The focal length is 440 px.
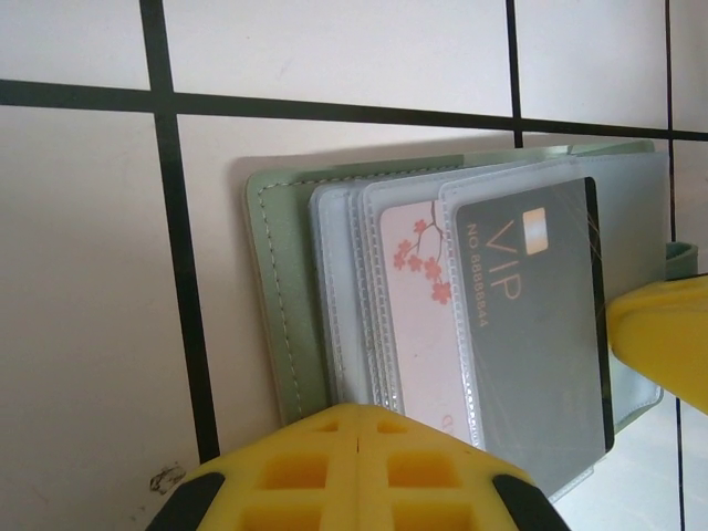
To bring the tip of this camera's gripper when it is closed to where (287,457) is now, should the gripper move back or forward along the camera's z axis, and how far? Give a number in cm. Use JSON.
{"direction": "back", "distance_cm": 2.2}

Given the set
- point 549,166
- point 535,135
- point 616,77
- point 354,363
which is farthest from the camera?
point 616,77

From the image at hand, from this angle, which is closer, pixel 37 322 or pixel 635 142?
pixel 37 322

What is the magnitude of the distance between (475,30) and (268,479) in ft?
0.40

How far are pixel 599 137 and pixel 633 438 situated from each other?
0.12 meters

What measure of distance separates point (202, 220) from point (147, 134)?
1.8 cm

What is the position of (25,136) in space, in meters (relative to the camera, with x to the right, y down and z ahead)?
(-0.052, -0.021, 0.069)

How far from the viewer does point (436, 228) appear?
0.310 ft

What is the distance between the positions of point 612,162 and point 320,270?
102 millimetres

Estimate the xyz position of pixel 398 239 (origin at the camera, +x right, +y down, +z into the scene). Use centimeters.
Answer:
(1.0, -0.6, 9.0)

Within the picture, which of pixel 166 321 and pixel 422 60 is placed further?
pixel 422 60

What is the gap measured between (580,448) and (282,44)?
0.13 m

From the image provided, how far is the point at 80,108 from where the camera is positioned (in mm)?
73

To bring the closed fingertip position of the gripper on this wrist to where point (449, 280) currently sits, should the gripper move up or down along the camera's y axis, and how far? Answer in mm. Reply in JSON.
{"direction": "up", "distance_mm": 31}

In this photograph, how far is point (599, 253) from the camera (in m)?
0.13

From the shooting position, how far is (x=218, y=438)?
8.6 centimetres

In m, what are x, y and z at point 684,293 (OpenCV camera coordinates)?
(0.100, 0.008, 0.131)

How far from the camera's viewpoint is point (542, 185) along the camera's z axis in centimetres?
11.3

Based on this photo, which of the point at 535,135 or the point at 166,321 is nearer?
the point at 166,321

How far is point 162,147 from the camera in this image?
0.08 meters

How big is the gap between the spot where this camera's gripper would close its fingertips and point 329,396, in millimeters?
9

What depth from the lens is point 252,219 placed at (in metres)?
0.09

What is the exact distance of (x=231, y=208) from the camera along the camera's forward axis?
3.41 inches

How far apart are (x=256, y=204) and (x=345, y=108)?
0.03 meters

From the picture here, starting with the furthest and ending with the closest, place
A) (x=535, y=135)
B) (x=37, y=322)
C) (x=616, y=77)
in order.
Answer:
(x=616, y=77), (x=535, y=135), (x=37, y=322)

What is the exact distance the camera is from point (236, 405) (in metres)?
0.09

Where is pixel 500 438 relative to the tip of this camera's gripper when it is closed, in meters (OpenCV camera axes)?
(0.036, 0.008, 0.015)
